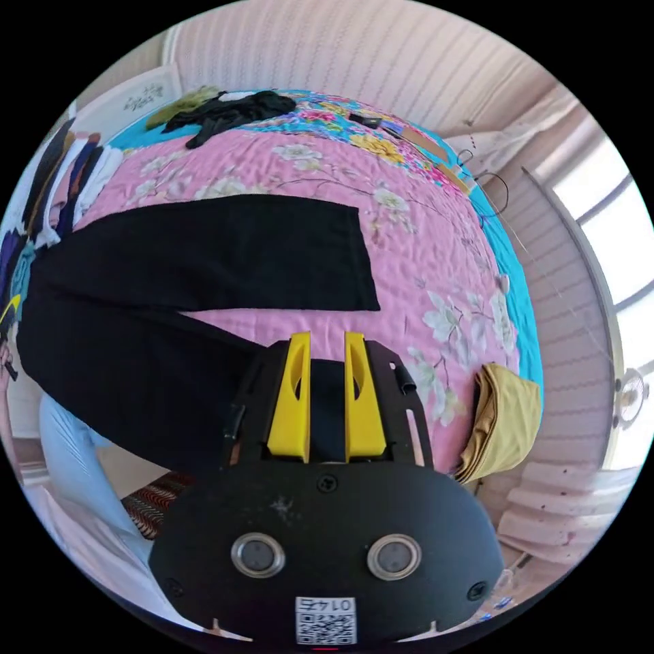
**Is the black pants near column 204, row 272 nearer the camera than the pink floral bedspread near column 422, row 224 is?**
Yes.

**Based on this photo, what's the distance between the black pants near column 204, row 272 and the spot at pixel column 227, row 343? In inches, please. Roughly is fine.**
Approx. 4 inches.

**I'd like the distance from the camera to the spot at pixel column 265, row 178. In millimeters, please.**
Approx. 303 millimeters.

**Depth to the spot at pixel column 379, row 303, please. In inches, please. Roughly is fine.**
Approx. 11 inches.

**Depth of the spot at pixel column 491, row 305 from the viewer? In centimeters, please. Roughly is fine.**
Approx. 36 centimeters.

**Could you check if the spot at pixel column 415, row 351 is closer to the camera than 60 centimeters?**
Yes.

